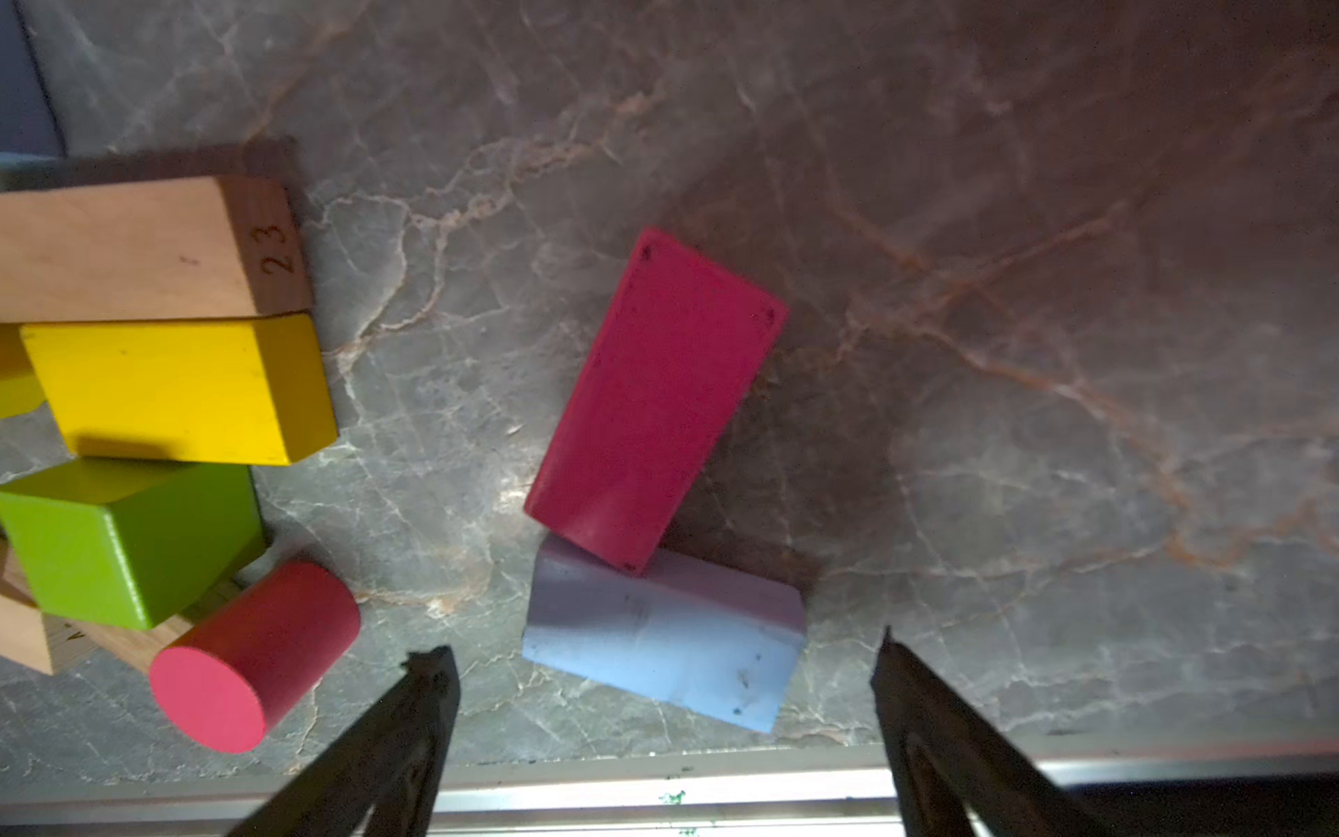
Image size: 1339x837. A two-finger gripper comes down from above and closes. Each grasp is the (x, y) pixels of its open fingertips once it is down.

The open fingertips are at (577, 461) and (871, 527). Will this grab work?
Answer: No

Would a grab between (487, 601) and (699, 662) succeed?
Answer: No

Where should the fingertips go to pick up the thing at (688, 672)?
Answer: [[498, 441], [741, 502]]

